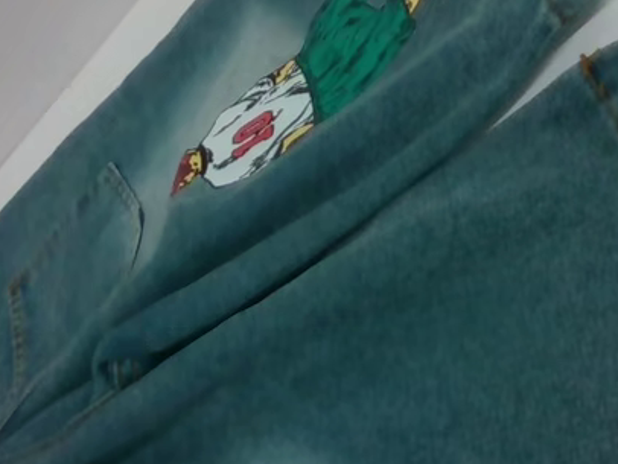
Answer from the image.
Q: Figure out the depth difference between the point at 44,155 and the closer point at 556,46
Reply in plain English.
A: I'd say 33 cm.
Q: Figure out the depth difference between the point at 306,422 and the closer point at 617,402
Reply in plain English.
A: I'd say 9 cm.
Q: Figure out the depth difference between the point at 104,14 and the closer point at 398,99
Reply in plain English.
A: I'd say 24 cm.
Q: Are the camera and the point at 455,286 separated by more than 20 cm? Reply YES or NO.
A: YES
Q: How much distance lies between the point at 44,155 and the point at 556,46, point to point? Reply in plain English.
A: My estimate is 41 cm.
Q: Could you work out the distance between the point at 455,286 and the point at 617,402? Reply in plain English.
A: 7 cm or so.
